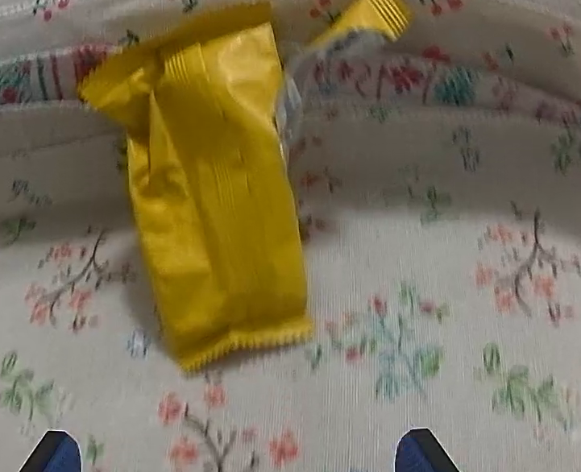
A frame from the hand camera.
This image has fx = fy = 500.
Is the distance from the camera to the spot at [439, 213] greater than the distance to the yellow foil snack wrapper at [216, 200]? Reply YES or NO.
YES
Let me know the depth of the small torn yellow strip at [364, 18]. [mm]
Estimated at 162 millimeters.
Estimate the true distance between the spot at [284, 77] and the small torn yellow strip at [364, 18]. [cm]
Estimated: 3.6 centimeters.
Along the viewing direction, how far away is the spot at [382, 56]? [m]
About 0.184 meters from the camera.
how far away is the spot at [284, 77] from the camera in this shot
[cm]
I'd estimate 16.8 centimeters.
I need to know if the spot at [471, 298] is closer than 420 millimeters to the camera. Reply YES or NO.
YES
